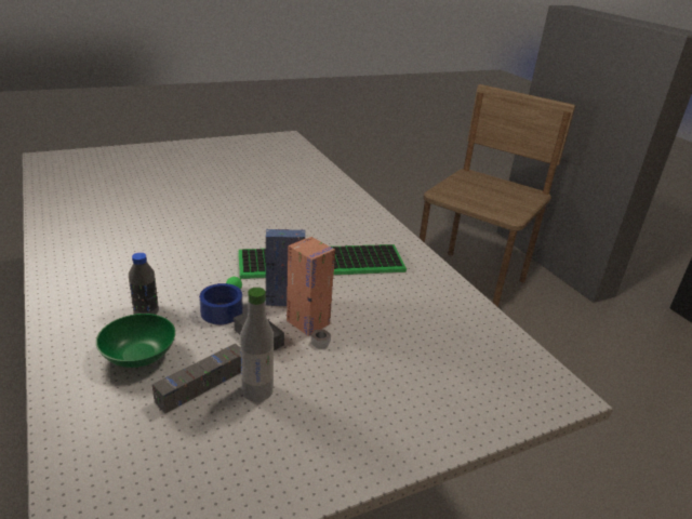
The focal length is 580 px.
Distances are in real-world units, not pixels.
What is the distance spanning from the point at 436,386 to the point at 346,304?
32.3 cm

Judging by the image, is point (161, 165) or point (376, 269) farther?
point (161, 165)

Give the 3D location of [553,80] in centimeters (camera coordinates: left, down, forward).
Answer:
(-94.5, -81.6, 264.5)

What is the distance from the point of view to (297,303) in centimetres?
126.1

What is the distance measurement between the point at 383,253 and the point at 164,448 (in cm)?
79.8

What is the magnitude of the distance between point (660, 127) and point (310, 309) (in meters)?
1.743

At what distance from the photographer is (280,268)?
1313 millimetres

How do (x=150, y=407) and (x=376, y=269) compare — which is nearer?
(x=150, y=407)

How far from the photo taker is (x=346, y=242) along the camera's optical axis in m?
1.651

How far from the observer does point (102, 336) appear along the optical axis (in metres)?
1.167

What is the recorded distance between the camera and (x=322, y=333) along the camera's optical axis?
4.144 feet

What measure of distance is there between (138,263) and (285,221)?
582 millimetres

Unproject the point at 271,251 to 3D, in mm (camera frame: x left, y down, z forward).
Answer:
(165, -18, 1288)

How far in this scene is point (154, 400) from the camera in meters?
1.075

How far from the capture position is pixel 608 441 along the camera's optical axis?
1.935 metres

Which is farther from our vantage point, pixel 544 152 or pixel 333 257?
pixel 544 152

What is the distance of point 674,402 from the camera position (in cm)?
212.0
